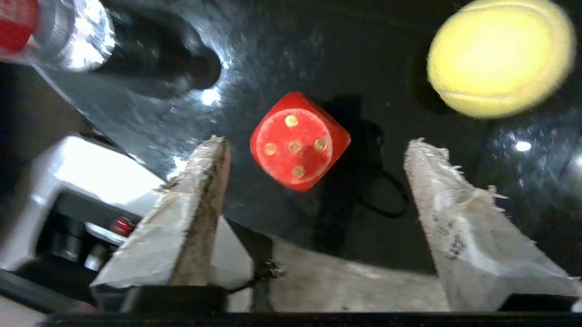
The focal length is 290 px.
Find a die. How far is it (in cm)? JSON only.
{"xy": [299, 141], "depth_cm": 17.1}
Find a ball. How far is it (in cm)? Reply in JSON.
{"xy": [500, 56], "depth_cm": 14.1}
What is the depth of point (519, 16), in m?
0.138
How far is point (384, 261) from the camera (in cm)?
23.0
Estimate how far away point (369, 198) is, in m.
0.223
